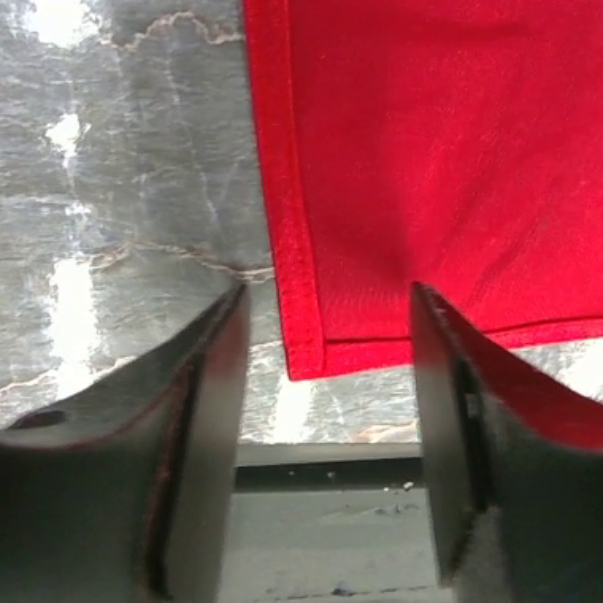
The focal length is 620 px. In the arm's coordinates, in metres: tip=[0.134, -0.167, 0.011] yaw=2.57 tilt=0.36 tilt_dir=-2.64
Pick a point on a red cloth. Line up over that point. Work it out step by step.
Red cloth: at (543, 59)
Spot straight below the gripper: (324, 288)
Error right in the picture ≈ 0.047 m
Error up in the picture ≈ 0.055 m
Picture right, in the arm's axes = (cos(yaw), sin(yaw)) = (cos(2.57), sin(2.57)) = (-0.841, 0.541)
Picture up, in the arm's axes = (-sin(yaw), cos(yaw)) = (-0.541, -0.841)
Move = error right × picture right + error up × picture up = 0.047 × (-0.841, 0.541) + 0.055 × (-0.541, -0.841) = (-0.069, -0.021) m
Goal = tip + move = (0.134, -0.167) + (-0.069, -0.021) = (0.065, -0.188) m
Distance to move = √((-0.069)² + (-0.021)²) = 0.072 m
Lined up to begin with (within 0.02 m)? 0.072 ≥ 0.02, so no
